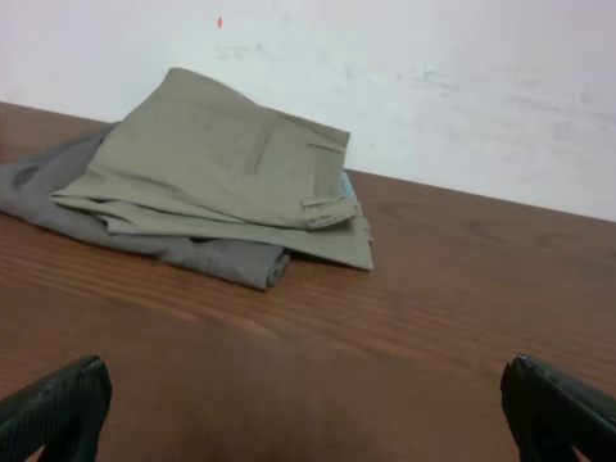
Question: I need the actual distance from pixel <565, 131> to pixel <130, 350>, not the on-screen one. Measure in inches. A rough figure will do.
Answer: The distance is about 22 inches.

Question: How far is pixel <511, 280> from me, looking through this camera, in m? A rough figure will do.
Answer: Maybe 0.44 metres.

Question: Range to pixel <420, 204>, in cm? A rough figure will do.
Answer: About 55 centimetres from the camera.

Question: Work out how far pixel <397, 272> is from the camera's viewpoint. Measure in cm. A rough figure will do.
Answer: It's about 42 centimetres away.

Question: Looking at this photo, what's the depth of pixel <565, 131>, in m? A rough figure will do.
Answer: Depth: 0.54 metres.

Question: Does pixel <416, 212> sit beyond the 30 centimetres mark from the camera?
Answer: yes

